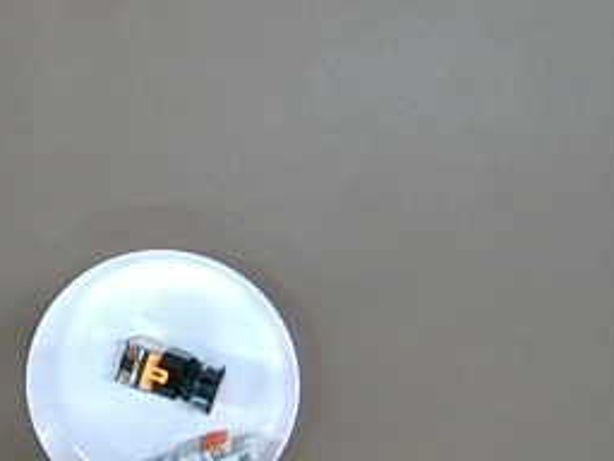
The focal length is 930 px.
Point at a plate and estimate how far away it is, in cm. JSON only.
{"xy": [183, 301], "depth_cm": 62.8}
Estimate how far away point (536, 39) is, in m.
0.61
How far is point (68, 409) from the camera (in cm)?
63.9
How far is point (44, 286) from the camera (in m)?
0.63
